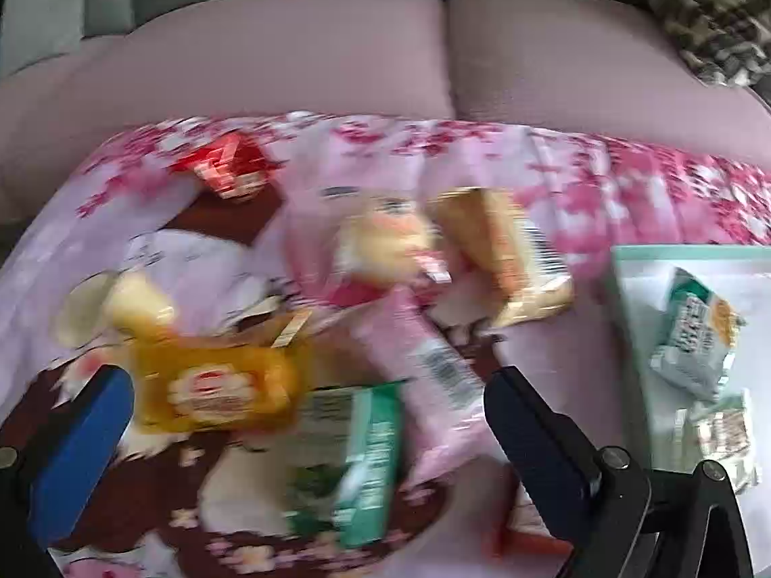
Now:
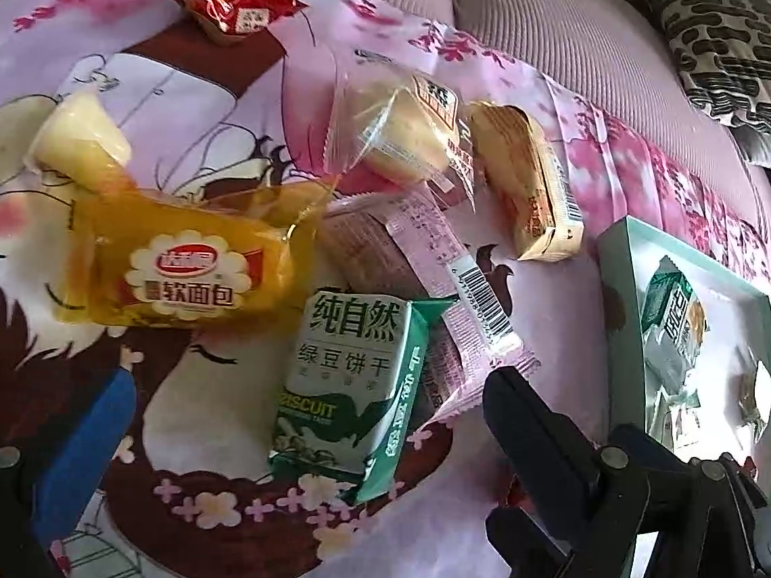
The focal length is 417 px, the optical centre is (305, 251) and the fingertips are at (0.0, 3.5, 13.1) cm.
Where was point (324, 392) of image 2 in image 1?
[313, 464]
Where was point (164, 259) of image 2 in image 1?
[193, 383]
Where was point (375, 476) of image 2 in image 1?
[357, 525]
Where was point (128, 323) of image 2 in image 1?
[188, 430]
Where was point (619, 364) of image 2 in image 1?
[632, 397]
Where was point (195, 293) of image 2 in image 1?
[219, 404]
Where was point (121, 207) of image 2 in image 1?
[165, 351]
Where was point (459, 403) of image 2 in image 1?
[444, 463]
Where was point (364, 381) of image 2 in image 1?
[335, 453]
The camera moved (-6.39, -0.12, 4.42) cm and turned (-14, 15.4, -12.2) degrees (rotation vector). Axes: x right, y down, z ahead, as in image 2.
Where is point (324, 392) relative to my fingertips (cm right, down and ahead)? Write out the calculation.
Same point in image 1: (313, 464)
Lens distortion: large, but it has little effect on this depth
Corrected for the turn = (313, 464) rotated by (14, -15.4, 12.2) degrees = (170, 340)
Parallax in x = 170 - 324 = -154 px
Pixels from centre = 170 - 305 = -135 px
Depth = (focal length * move right - pixels from centre * move ahead) / parallax = (417 * (-6.39) - (-135) * 4.42) / (-154) = (-2664.63 - (-596.7)) / (-154) = -2067.93 / (-154) = 13.4 cm
Right of the camera ~ 0.6 cm
Down from the camera ~ 4.7 cm
Offset = (right, down, depth) - fingertips = (0.6, 4.7, 13.4) - (0.0, 3.5, 13.1) = (0.6, 1.2, 0.3) cm
Is that point where the fingertips would close? maybe
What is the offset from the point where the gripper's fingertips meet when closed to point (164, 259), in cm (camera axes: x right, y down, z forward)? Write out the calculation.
Same point in image 1: (193, 383)
Lens distortion: small
Corrected for the turn = (193, 383) rotated by (14, -15.4, 12.2) degrees = (51, 246)
Parallax in x = 51 - 164 = -113 px
Pixels from centre = 51 - 305 = -254 px
Depth = (focal length * move right - pixels from centre * move ahead) / parallax = (417 * (-6.39) - (-254) * 4.42) / (-113) = (-2664.63 - (-1122.68)) / (-113) = -1541.95 / (-113) = 13.6 cm
Right of the camera ~ -4.8 cm
Down from the camera ~ 0.3 cm
Offset = (right, down, depth) - fingertips = (-4.8, 0.3, 13.6) - (0.0, 3.5, 13.1) = (-4.8, -3.2, 0.5) cm
Is that point where the fingertips would close? no
